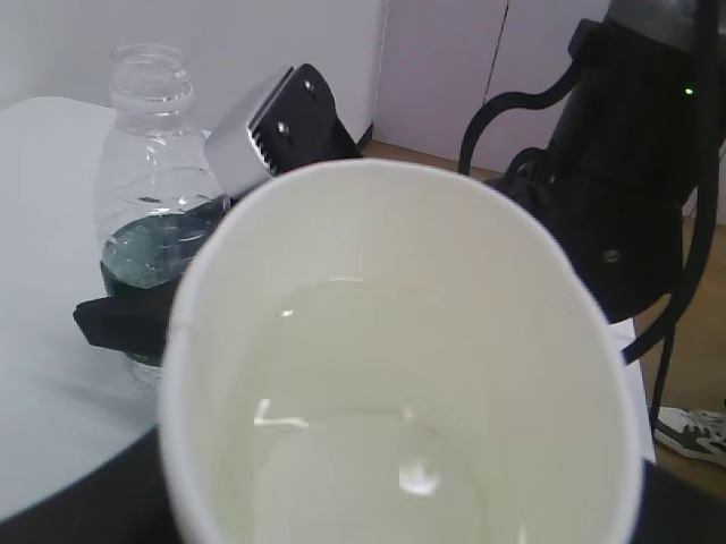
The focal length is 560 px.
(1) What is the Euclidean distance between the point at x=193, y=43 and the floor near x=683, y=380? I need it in cm. Use a full sentence.
Solution: The segment joining the point at x=193, y=43 and the floor near x=683, y=380 has a length of 136 centimetres.
(2) Calculate the distance from the point at x=3, y=457 to the point at x=629, y=143. I need it in cm. Use a full sentence.
Solution: A straight line from the point at x=3, y=457 to the point at x=629, y=143 would be 30 centimetres long.
(3) Which lies at a shorter distance from the camera: the point at x=596, y=245 or the floor near x=683, y=380? Use a full sentence.
Solution: Of the point at x=596, y=245 and the floor near x=683, y=380, the one in front from the camera's view is the point at x=596, y=245.
